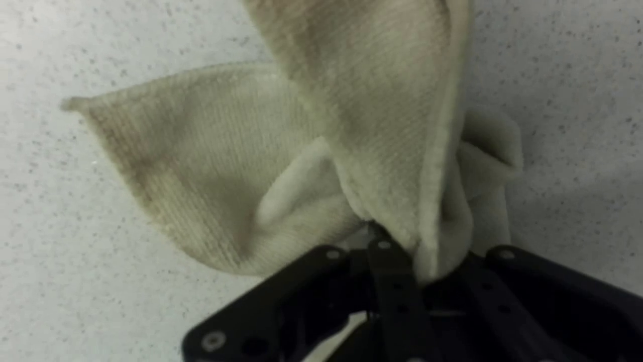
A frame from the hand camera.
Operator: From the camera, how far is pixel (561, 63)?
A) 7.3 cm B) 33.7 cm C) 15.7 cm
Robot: C) 15.7 cm
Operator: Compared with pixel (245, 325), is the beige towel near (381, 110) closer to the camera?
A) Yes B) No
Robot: B) No
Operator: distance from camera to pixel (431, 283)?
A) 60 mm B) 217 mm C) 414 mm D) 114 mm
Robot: D) 114 mm
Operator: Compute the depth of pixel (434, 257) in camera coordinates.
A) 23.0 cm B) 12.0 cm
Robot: B) 12.0 cm
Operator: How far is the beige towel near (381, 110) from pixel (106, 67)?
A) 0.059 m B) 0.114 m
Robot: B) 0.114 m
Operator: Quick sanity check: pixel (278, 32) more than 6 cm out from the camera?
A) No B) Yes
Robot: B) Yes
